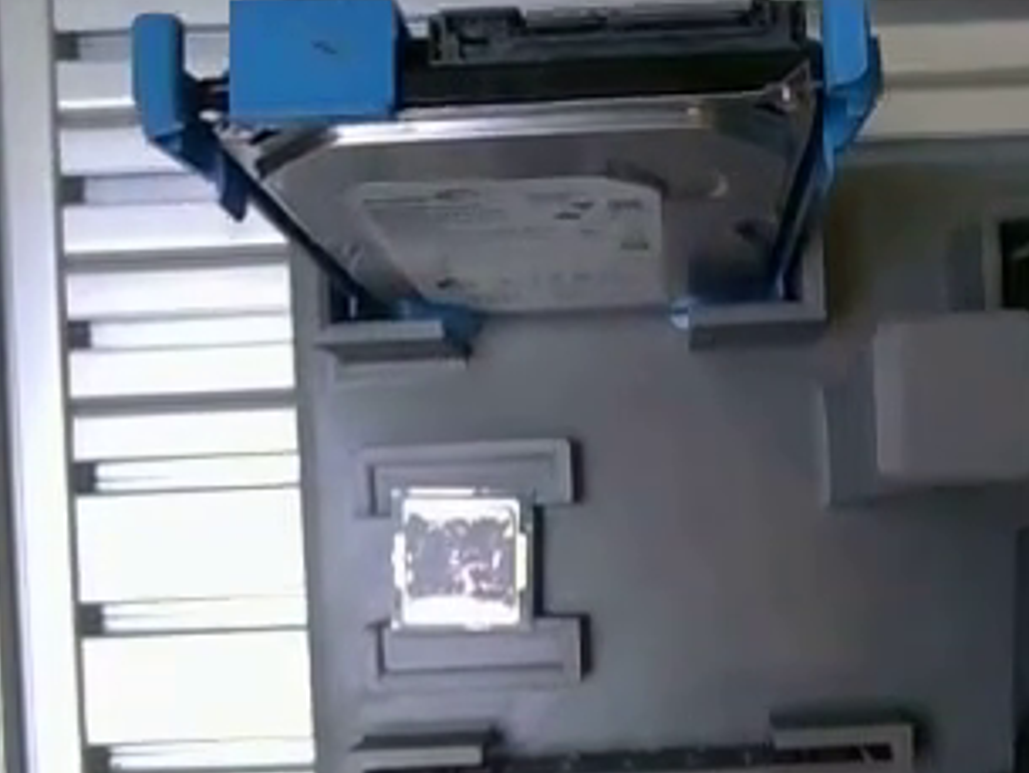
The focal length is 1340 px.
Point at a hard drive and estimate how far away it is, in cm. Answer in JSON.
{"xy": [477, 160], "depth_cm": 22.9}
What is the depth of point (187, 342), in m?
0.367
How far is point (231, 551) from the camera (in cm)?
36.8
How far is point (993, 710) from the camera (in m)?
0.361
